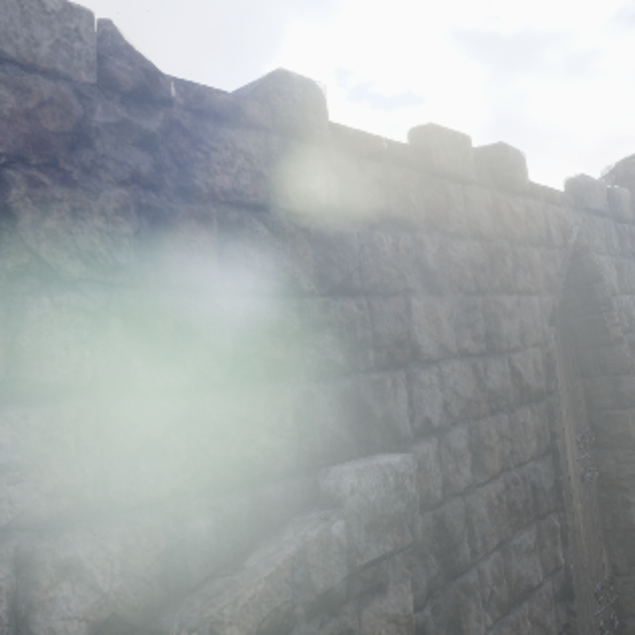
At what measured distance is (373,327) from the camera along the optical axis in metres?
3.66

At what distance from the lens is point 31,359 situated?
2.22 m

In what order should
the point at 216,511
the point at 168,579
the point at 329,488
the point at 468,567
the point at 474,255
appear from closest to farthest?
the point at 168,579, the point at 216,511, the point at 329,488, the point at 468,567, the point at 474,255

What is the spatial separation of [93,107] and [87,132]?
11cm

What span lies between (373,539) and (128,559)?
108 cm

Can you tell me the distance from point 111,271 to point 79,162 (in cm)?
44

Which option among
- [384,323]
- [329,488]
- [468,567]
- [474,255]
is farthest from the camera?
[474,255]

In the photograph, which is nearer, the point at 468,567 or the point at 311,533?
the point at 311,533

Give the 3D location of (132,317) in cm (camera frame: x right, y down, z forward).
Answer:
(-74, -1, 254)

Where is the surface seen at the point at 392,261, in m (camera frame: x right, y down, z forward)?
(0.44, -0.36, 3.90)

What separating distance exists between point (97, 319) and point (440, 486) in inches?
97.0

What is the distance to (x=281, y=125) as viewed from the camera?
10.5ft

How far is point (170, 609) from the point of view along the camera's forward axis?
8.28ft

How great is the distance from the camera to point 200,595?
8.19 feet

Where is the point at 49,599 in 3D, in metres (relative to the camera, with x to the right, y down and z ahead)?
(-0.89, 0.91, 2.22)

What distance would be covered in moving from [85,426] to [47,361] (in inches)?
10.9

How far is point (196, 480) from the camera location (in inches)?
106

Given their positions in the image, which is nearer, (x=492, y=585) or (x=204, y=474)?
(x=204, y=474)

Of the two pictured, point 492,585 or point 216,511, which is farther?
point 492,585

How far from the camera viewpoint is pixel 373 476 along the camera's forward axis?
3023mm

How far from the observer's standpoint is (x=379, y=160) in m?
3.87

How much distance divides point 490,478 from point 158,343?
9.32 ft

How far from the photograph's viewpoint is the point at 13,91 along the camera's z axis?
7.31 ft
